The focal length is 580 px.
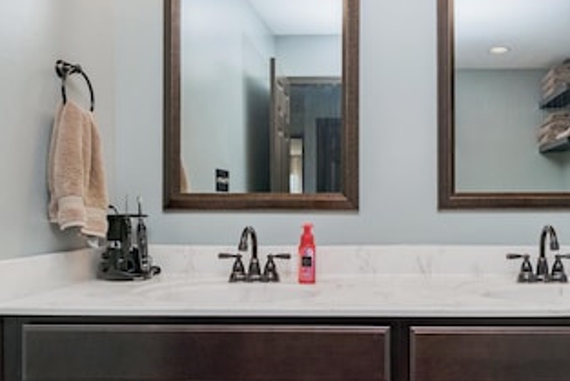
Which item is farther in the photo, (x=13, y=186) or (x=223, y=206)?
(x=223, y=206)

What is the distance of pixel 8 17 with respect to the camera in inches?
64.3

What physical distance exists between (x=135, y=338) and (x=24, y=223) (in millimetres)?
466

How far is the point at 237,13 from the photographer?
2.07m

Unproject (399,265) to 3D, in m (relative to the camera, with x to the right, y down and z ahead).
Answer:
(0.39, 0.25, 1.95)

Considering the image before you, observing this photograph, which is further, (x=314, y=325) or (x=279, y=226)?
(x=279, y=226)

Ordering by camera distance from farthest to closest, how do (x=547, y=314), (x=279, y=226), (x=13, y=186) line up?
(x=279, y=226), (x=13, y=186), (x=547, y=314)

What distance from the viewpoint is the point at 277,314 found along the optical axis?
1487 millimetres

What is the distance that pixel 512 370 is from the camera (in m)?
1.37

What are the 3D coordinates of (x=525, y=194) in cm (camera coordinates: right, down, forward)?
(81, 1, 186)

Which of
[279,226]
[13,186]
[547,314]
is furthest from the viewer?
[279,226]

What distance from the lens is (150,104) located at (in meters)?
2.14

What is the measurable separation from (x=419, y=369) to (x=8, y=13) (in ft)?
4.49

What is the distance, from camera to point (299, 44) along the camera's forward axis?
2.02 m

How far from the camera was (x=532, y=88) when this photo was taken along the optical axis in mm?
1846

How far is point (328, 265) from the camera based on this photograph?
6.55ft

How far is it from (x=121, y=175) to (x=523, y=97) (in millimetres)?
1410

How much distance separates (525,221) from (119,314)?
126cm

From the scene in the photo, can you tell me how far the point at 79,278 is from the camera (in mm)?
2002

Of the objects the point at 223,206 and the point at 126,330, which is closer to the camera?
the point at 126,330

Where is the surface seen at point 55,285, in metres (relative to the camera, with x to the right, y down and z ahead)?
(-0.64, 0.27, 1.87)

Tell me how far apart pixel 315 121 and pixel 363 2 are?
44 cm

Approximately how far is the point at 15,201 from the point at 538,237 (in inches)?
61.1
